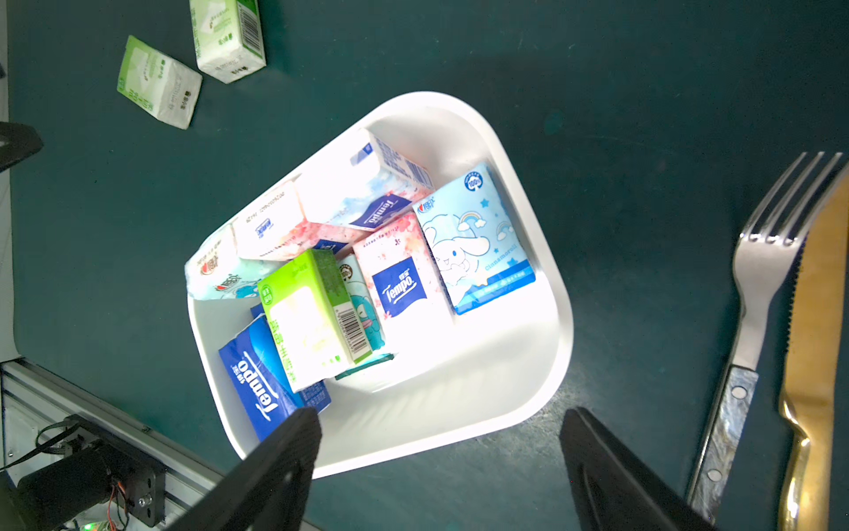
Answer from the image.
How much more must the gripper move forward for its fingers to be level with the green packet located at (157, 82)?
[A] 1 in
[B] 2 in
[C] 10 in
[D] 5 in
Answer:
C
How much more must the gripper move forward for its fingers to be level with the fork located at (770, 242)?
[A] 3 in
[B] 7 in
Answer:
A
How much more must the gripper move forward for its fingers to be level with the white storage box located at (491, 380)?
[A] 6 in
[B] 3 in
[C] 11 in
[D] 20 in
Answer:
B
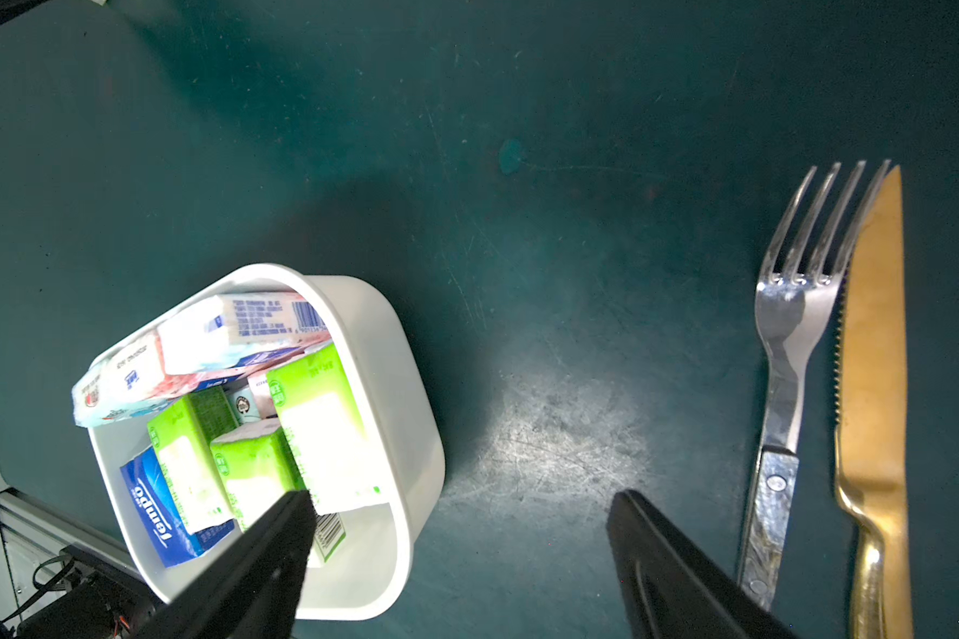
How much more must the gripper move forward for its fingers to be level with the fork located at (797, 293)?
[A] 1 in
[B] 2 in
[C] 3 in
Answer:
C
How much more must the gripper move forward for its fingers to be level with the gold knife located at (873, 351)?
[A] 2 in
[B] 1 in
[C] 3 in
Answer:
A
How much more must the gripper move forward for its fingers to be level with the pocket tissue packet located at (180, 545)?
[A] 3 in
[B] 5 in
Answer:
A
